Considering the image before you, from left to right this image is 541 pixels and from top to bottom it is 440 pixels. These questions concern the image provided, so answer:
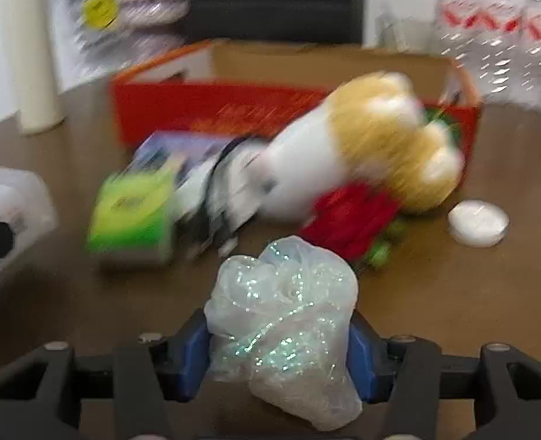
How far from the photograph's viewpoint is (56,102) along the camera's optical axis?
490 mm

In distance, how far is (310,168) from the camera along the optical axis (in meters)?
0.254

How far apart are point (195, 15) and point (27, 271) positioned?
18.90 inches

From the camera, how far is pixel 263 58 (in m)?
0.546

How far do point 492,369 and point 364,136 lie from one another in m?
0.173

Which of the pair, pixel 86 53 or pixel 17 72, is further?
pixel 86 53

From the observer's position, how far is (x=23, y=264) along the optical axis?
0.257 metres

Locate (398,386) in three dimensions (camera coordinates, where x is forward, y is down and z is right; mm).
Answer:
(75, 31, 24)

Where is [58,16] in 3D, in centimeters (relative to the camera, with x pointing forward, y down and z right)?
(71.0, -39.7, -41.7)

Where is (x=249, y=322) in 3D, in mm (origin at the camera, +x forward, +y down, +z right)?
(124, 30, -6)

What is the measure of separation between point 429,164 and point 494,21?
407mm

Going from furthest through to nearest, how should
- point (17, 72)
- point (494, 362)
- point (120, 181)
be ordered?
point (17, 72) > point (120, 181) > point (494, 362)

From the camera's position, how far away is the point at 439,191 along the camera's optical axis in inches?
10.03

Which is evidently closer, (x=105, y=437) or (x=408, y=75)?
(x=105, y=437)

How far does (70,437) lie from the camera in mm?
54

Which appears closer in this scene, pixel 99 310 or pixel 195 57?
pixel 99 310

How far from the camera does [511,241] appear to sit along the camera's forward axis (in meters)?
0.267

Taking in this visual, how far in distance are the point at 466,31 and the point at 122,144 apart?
1.562ft

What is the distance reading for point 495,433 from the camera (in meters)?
0.055

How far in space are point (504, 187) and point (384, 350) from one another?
29.8 cm

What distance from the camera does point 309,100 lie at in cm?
32.9

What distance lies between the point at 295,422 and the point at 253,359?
62 mm

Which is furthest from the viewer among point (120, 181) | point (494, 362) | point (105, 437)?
point (120, 181)
